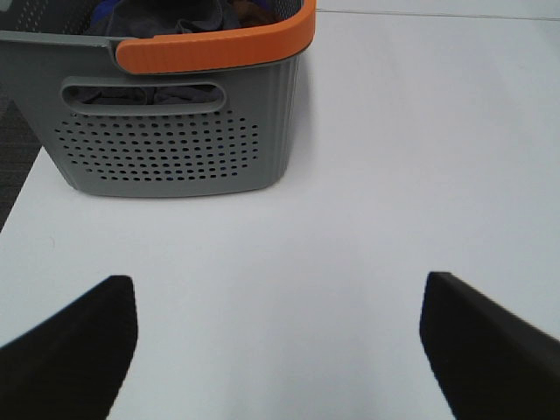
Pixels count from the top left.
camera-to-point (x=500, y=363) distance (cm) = 8.4
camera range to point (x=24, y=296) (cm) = 37.3
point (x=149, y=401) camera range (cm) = 32.4
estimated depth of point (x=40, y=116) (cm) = 34.6
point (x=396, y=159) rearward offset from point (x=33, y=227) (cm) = 6.9
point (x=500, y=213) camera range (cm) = 44.2
